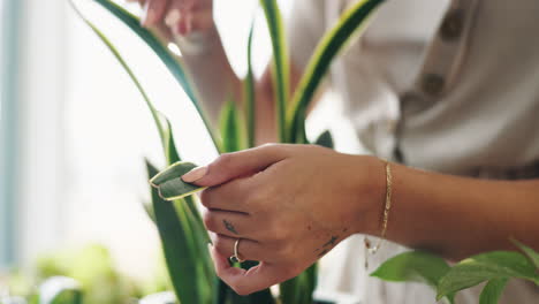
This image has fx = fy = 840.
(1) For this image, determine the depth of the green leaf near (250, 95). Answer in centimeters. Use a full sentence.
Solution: Measured from the camera, the green leaf near (250, 95) is 60.7 cm away.
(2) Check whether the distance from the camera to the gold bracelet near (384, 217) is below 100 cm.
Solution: yes
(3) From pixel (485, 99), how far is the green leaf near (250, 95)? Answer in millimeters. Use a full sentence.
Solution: Going straight from pixel (485, 99) to the green leaf near (250, 95) covers 226 mm.
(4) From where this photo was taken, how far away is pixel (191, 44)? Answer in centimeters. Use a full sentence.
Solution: The range from the camera to pixel (191, 44) is 67.9 cm.
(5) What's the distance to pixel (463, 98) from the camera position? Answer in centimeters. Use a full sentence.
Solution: Measured from the camera, pixel (463, 98) is 72.3 cm away.
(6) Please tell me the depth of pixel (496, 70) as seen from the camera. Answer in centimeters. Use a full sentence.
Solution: The range from the camera to pixel (496, 70) is 70.4 cm.
